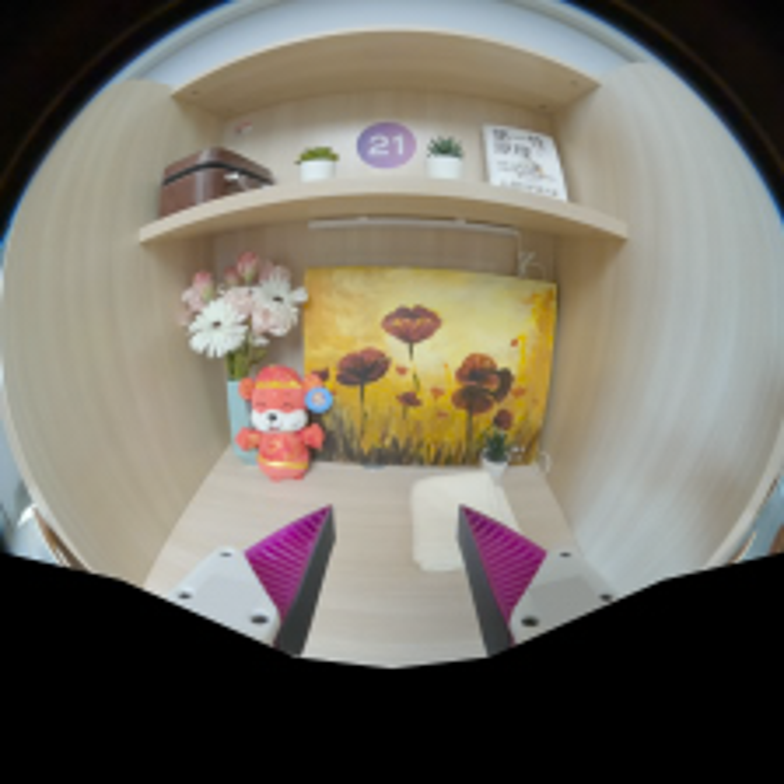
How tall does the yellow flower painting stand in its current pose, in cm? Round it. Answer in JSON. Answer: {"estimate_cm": 37}
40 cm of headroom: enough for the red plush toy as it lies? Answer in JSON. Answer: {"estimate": true}
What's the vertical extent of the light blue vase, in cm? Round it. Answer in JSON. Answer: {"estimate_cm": 19}
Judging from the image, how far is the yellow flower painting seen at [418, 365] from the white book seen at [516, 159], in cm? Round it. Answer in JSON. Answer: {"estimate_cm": 44}
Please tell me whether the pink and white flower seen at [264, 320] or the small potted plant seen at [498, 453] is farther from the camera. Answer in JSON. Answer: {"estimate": "small potted plant"}
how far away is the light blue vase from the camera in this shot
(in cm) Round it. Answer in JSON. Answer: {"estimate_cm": 55}
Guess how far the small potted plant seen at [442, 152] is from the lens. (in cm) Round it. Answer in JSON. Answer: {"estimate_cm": 32}
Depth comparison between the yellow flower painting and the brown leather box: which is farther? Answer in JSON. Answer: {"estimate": "yellow flower painting"}
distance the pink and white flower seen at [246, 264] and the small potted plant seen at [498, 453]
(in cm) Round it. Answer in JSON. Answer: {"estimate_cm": 59}
